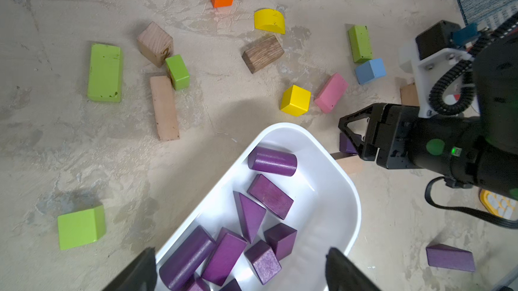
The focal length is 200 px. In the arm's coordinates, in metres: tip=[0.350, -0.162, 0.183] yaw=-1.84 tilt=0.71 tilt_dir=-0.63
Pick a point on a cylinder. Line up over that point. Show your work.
Cylinder: pixel (268, 160)
Going straight down, the gripper lands at: (204, 212)
Offset right in the image ≈ 0.073 m
Offset up in the image ≈ 0.059 m
Image right, in the arm's axes = (cos(yaw), sin(yaw)) = (cos(-1.84), sin(-1.84)) = (-0.266, -0.964)
Image up, in the arm's axes = (-sin(yaw), cos(yaw)) = (0.964, -0.266)
Move = offset right * image right + offset up * image up = 0.073 * (-0.266, -0.964) + 0.059 * (0.964, -0.266) = (0.037, -0.086) m
Target = tip + move = (0.350, -0.162) + (0.037, -0.086) = (0.387, -0.248) m
Length of the move = sqrt(0.037^2 + (-0.086)^2) = 0.094 m
Already lined up (within 0.02 m)? 0.094 >= 0.02, so no
